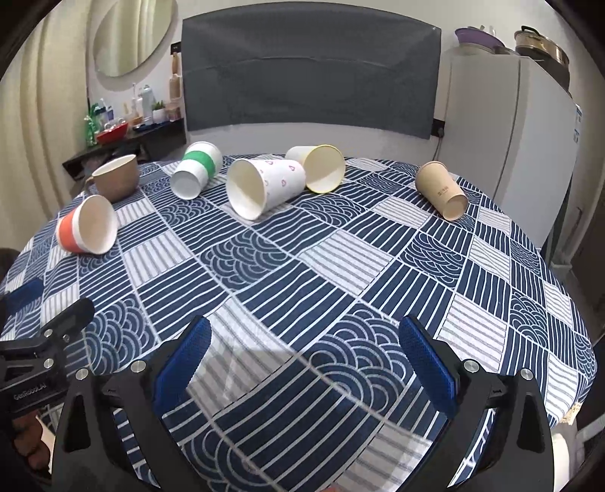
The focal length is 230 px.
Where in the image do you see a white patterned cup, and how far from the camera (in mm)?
[265,186], 244 mm

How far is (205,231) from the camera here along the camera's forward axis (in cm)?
26.1

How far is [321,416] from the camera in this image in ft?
0.382

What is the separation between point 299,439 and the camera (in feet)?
0.342

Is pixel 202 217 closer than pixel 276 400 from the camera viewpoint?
No

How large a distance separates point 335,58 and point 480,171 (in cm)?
73.0

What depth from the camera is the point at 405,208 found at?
0.326 m

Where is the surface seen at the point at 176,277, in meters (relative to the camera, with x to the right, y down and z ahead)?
(-0.122, 0.025, 0.203)

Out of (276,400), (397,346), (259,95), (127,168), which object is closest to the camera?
(276,400)

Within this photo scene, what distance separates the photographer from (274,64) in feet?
2.414

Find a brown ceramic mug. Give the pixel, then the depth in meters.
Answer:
(115, 178), 0.304 meters

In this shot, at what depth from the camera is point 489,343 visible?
0.146 meters

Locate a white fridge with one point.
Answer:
(507, 151)

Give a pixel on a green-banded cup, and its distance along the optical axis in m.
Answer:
[197, 169], 0.305 m

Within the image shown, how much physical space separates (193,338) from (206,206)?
25.8 centimetres

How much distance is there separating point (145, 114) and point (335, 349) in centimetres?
125.9

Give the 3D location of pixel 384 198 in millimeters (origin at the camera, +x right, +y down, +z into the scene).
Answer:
(133, -85, 350)

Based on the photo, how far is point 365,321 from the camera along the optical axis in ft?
0.571

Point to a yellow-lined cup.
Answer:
(321,167)

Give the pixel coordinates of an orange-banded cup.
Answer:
(88,230)

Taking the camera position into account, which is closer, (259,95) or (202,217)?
(202,217)

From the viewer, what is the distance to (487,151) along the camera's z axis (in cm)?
58.5

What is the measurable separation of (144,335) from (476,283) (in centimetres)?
33.0
